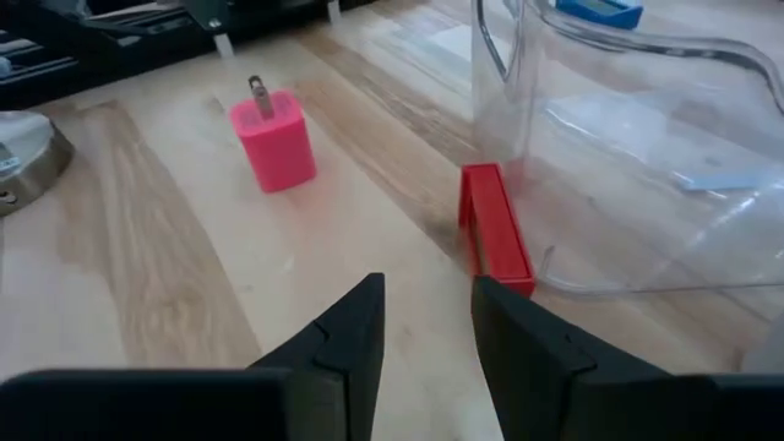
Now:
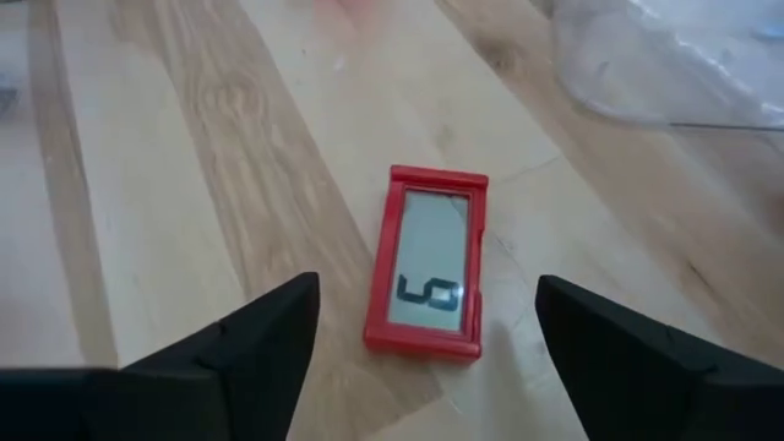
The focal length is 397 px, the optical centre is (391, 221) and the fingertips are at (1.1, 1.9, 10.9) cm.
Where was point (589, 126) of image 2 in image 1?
[553, 306]
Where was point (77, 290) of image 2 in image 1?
out of view
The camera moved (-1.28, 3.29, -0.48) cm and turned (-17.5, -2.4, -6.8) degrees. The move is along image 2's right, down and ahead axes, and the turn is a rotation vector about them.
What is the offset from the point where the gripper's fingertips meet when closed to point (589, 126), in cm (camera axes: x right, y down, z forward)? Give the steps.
Match in image 1: (553, 306)
Lens distortion: small
Without the rotation = (553, 306) rotated by (17.5, 2.4, 6.8) degrees = (564, 203)
Shift in y = 203 − 126 = 77 px
Pixels from centre = 203 − 221 = -18 px
Depth = (focal length × move down − pixels from centre × move ahead) ÷ shift = (397 × 3.29 − (-18) × (-0.48)) ÷ 77 = (1306.13 − 8.64) ÷ 77 = 1297.49 ÷ 77 = 16.9 cm
Right of the camera = (x − centre x) × depth ÷ focal length = (589 − 391) × 16.9 ÷ 397 = 8.4 cm
Down from the camera = (y − centre y) × depth ÷ focal length = (126 − 221) × 16.9 ÷ 397 = -4.0 cm
Offset = (right, down, depth) − fingertips = (8.4, -4.0, 16.9) − (1.1, 1.9, 10.9) = (7.3, -5.9, 6.0) cm
Between the fingers? no
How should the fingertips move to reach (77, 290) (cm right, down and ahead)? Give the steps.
Match in image 1: out of view, so can't triangulate
Depth by eye ≈ 14.1 cm
Right of the camera ≈ -11.3 cm
Down from the camera ≈ 2.5 cm
Offset = (right, down, depth) − fingertips = (-11.3, 2.5, 14.1) − (1.1, 1.9, 10.9) = (-12.4, 0.6, 3.2) cm
Between the fingers? no
